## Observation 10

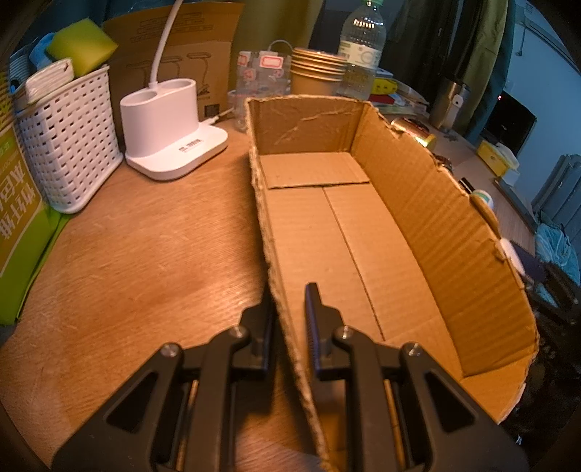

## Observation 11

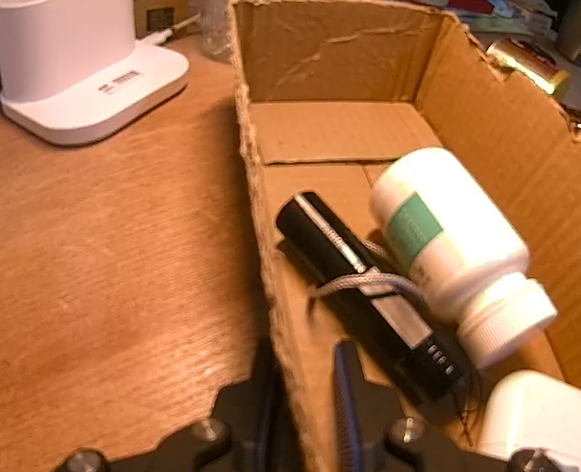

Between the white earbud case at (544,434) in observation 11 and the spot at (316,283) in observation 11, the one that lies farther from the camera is the spot at (316,283) in observation 11.
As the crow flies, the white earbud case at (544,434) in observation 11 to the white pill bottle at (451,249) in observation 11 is 2.6 inches.
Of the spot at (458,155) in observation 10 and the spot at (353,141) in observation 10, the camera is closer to the spot at (353,141) in observation 10.
